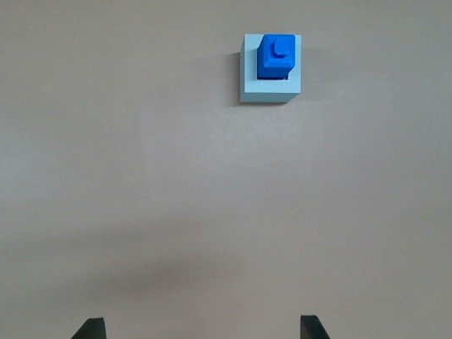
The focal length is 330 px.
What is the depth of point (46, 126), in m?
0.585
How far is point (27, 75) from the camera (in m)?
0.573
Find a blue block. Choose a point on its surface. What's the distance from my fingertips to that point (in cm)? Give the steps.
Where the fingertips would meet: pixel (206, 314), depth ≈ 15.5 cm
Blue block: pixel (277, 48), depth ≈ 46.4 cm
Ahead = object depth − fingertip depth = 46.4 − 15.5 = 30.9 cm
Right of the fingertips ≈ 8.1 cm
Down from the fingertips ≈ -27.2 cm
Straight-line distance = √(ahead² + right² + down²) = √(30.9² + 8.1² + (-27.2)²) = 42.0 cm
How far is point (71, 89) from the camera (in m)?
0.580
